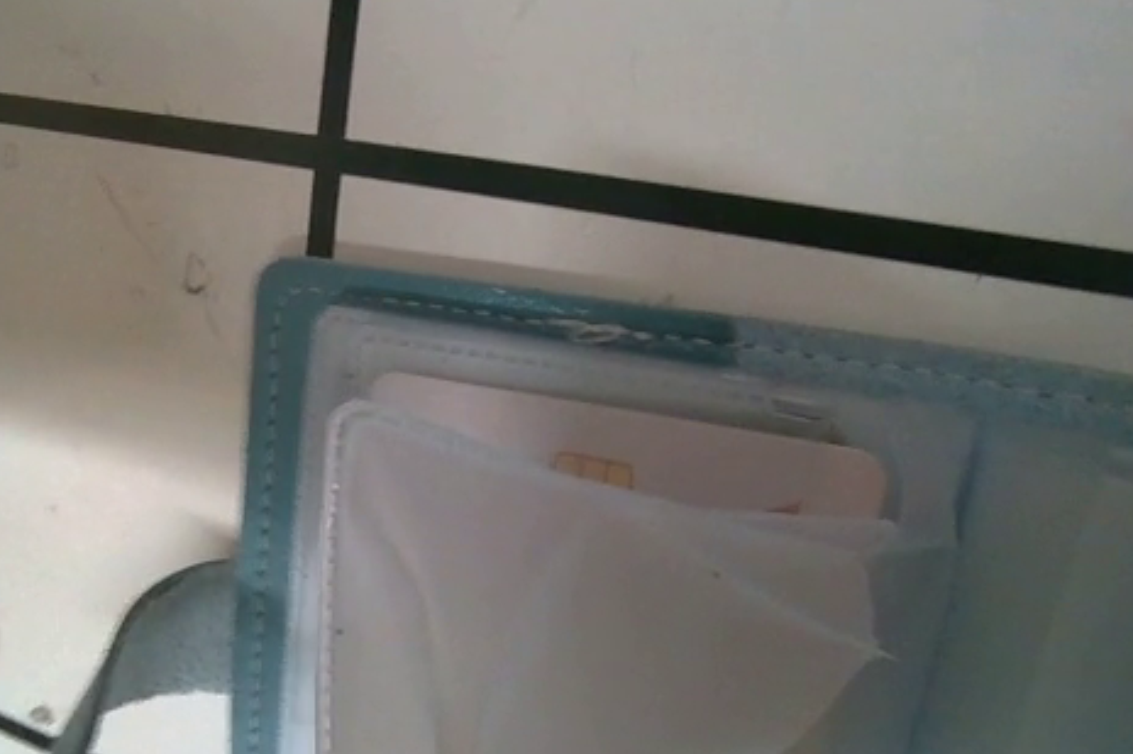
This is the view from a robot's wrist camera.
> how long the pale VIP card in real life
Roughly is fine.
about 0.05 m
